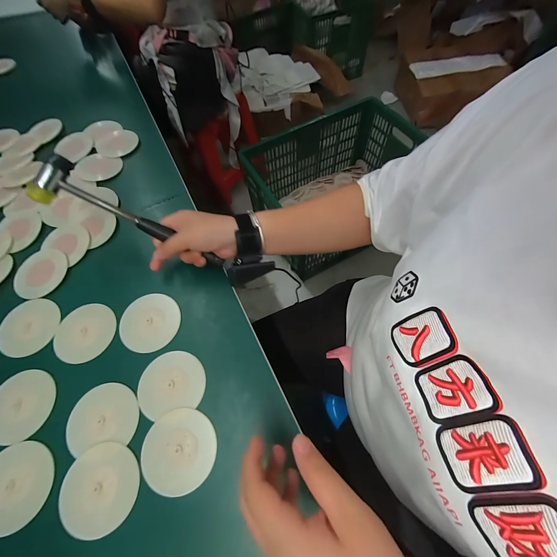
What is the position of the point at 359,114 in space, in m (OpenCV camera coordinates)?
(0.349, -0.706, 1.138)

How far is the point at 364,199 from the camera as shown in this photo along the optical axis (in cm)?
37.6

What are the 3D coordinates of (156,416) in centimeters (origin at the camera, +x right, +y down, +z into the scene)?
(-15.2, 17.1, 32.9)

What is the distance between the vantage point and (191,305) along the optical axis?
0.404m

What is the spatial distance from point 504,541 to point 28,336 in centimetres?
54.6

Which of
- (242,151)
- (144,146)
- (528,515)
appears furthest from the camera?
(242,151)

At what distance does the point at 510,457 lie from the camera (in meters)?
0.161

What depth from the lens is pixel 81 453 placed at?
31.2 cm

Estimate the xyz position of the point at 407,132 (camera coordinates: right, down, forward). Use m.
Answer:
(0.526, -0.597, 1.081)

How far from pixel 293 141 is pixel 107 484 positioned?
1181mm

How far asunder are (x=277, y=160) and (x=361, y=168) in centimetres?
45.1

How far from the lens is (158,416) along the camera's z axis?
1.077 feet

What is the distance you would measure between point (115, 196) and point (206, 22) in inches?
29.10

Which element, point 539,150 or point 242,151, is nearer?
point 539,150

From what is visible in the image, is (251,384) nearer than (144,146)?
Yes

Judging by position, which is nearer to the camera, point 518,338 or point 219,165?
point 518,338

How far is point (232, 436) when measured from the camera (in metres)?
0.318

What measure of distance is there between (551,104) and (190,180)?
1.420m

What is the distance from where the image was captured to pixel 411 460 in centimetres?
23.7

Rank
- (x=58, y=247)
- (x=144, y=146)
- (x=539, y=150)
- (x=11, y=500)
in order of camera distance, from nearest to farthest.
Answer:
(x=539, y=150)
(x=11, y=500)
(x=58, y=247)
(x=144, y=146)

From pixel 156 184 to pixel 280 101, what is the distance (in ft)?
4.194

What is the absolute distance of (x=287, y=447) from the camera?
0.997 feet

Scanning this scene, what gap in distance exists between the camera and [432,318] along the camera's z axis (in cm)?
21.4
